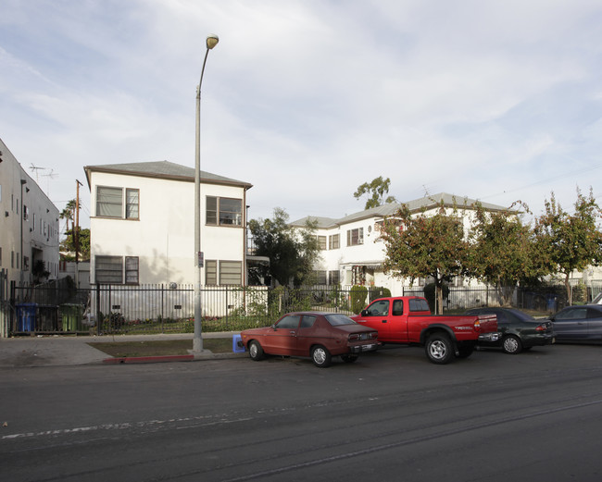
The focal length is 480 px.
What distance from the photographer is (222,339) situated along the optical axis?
58.2 ft

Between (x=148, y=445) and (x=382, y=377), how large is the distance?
19.7 feet

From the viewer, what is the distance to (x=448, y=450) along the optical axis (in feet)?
18.3

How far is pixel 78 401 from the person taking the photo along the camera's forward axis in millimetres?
8219

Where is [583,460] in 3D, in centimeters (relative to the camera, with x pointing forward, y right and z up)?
(518, 302, -235)

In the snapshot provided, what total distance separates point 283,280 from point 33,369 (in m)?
23.5

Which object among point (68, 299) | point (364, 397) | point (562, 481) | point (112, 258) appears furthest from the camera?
point (68, 299)

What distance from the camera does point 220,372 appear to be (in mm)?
11492

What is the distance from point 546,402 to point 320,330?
539cm

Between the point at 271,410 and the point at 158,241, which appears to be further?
the point at 158,241

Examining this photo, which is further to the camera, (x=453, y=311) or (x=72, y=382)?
(x=453, y=311)

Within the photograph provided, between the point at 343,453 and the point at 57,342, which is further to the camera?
the point at 57,342

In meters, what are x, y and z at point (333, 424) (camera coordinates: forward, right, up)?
(6.79, 0.46, -2.57)

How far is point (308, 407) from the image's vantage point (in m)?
7.82

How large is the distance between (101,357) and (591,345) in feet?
51.5

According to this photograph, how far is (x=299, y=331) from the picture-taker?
12.4m

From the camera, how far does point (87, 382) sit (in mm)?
10062

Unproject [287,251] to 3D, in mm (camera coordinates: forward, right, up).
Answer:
(34469, -956, -725)

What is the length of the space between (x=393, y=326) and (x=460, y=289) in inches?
787

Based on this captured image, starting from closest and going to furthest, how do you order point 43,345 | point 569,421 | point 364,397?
point 569,421 < point 364,397 < point 43,345

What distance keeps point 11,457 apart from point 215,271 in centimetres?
1932

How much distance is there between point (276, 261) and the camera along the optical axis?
113ft

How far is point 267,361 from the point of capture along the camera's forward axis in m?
13.3
